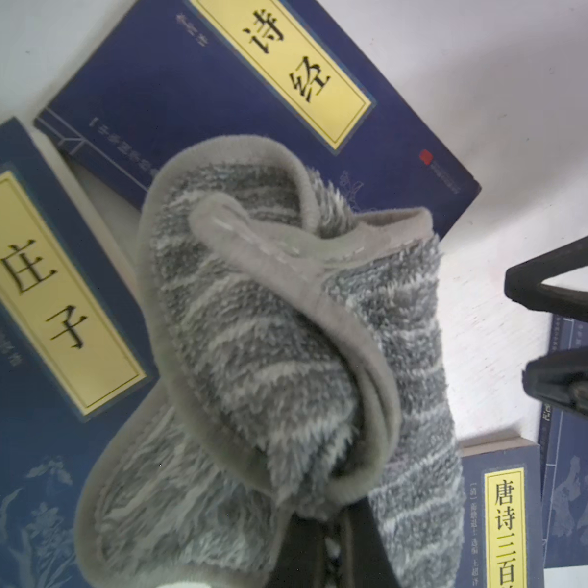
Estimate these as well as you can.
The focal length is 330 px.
Robot, how far forward along the approach axis is the book at column 200, row 70 from your fingertips? Report lengths in centimeters. Leave out the unit.
12.5
Where does the label at column 1, row 231 sit, left or right, with respect to the gripper?
left
Does reaching the book at column 200, row 70 mean moving the hand left or right?
left
